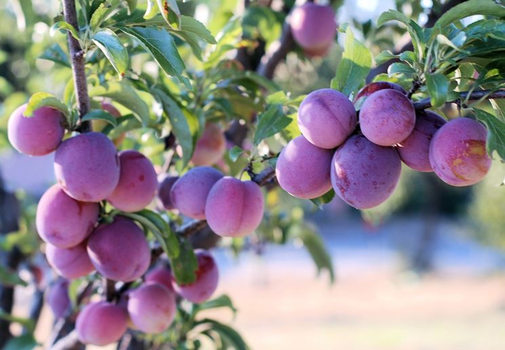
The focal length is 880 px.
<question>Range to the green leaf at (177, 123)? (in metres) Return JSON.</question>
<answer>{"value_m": 0.663}</answer>
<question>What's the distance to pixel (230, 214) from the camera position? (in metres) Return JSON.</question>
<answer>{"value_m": 0.592}</answer>
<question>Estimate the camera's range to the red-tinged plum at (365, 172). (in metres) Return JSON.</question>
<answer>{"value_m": 0.521}</answer>
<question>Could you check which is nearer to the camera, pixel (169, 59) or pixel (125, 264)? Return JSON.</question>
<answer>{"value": "pixel (169, 59)"}</answer>
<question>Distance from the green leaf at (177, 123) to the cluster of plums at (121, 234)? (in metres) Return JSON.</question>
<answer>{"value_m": 0.094}</answer>
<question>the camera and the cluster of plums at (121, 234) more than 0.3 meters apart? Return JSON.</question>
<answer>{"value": true}</answer>
